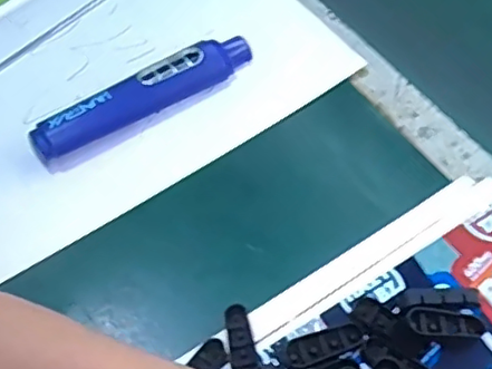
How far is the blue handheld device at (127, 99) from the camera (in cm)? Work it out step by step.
Edge pixels: (34, 152), (249, 44)
True span ≈ 17.2 cm
Span in pixels = √((249 - 34)² + (152 - 44)²) = 241 px
Focal length ≈ 660 px
Depth = focal length × true span / span in pixels = 660 × 17.2 / 241 = 47.1 cm
